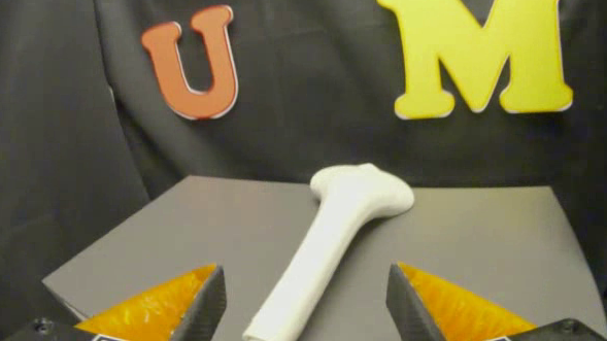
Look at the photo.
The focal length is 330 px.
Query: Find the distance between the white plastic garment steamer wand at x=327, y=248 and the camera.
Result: Approx. 25.1 centimeters.
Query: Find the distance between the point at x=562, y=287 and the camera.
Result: Approx. 19.9 centimeters.
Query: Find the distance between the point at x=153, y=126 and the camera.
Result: Approx. 85.8 centimeters.
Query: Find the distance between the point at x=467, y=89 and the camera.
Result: Approx. 56.3 centimeters.
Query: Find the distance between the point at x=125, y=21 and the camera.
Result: Approx. 73.2 centimeters.
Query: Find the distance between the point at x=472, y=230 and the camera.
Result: Approx. 31.0 centimeters.
